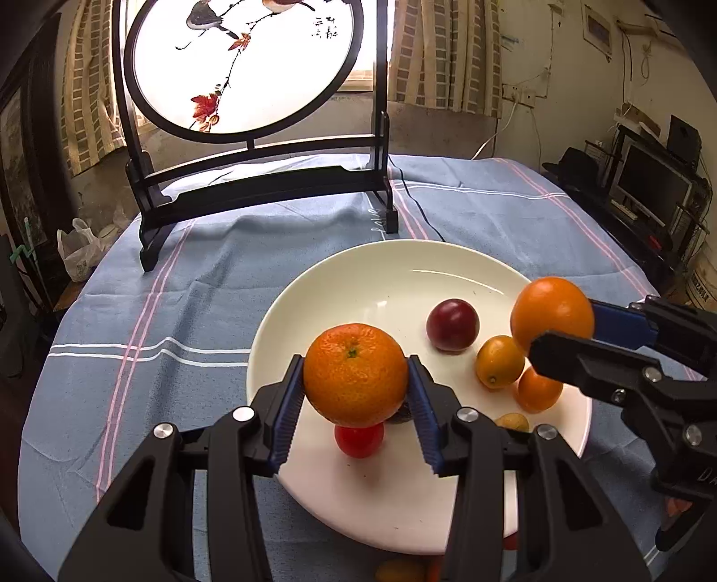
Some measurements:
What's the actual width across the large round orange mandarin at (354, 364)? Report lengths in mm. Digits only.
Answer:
41
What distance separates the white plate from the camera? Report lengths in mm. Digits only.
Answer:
128
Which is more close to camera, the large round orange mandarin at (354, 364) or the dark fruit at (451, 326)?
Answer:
large round orange mandarin
